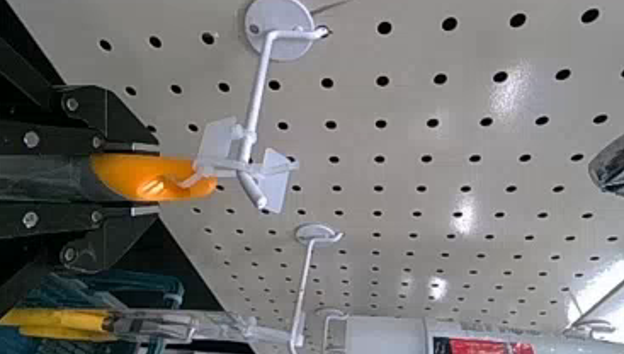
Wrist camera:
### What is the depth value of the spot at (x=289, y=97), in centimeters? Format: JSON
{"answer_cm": 20.8}

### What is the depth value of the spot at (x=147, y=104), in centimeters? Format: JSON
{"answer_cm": 22.1}

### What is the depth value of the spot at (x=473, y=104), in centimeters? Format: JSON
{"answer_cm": 20.0}

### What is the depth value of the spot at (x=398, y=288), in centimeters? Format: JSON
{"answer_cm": 37.0}

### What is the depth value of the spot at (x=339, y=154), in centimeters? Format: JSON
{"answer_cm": 23.6}

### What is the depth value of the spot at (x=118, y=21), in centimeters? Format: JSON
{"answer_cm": 18.3}

